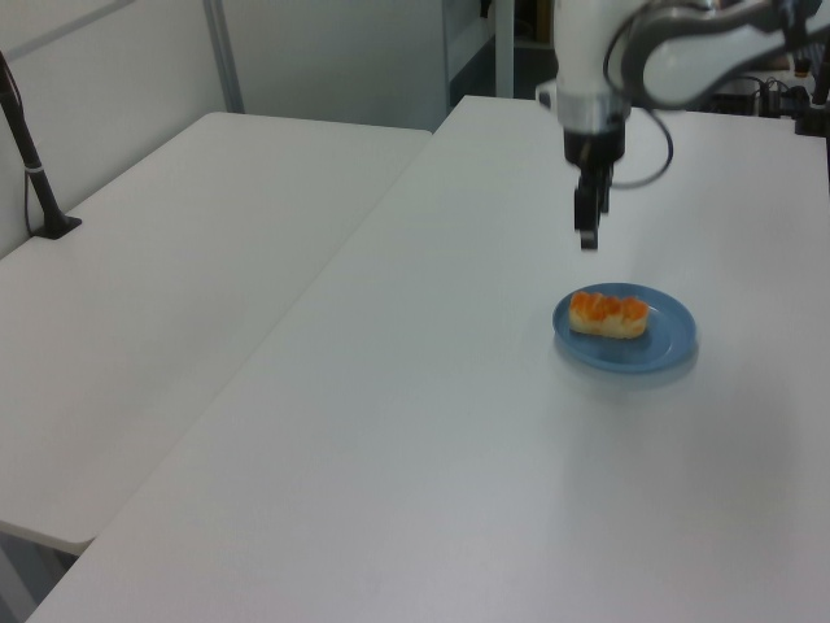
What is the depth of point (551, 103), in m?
0.979
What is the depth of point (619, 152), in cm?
97.4
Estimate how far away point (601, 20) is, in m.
0.857
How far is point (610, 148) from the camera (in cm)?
96.2
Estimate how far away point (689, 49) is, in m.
0.776
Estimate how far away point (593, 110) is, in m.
0.922
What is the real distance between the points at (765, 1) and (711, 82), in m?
0.085
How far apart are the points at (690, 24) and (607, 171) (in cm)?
26.9
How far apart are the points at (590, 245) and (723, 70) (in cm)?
29.4
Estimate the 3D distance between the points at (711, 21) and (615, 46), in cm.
12.7
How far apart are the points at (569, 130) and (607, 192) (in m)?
0.143
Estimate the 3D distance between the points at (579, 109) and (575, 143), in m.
0.051
